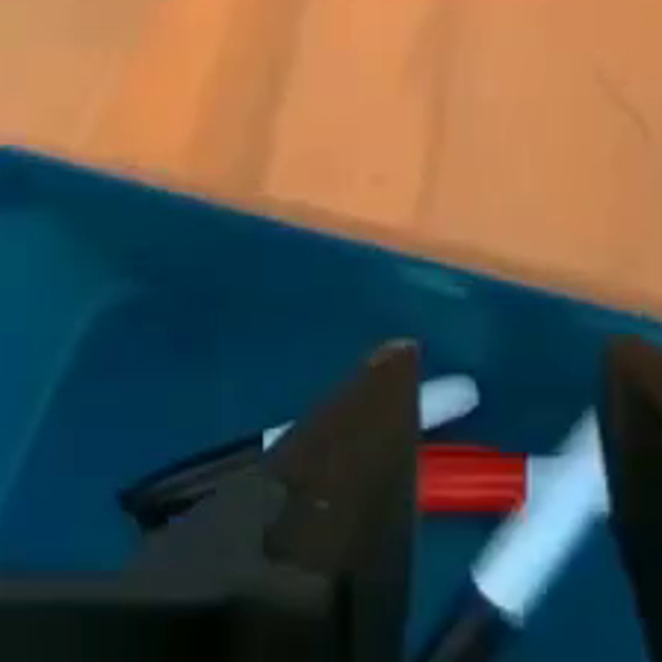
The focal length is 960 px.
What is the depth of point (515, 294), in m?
0.176
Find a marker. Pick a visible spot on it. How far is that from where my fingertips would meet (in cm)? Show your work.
Where the fingertips would meet: pixel (501, 371), depth ≈ 10.9 cm
Marker: pixel (533, 545), depth ≈ 21.3 cm
Ahead = object depth - fingertip depth = 21.3 - 10.9 = 10.4 cm
Right of the fingertips ≈ 1.7 cm
Down from the fingertips ≈ 5.7 cm
Total distance = sqrt(ahead^2 + right^2 + down^2) = sqrt(10.4^2 + 1.7^2 + 5.7^2) = 12.0 cm
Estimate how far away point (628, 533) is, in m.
0.093
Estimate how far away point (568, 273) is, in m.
0.237
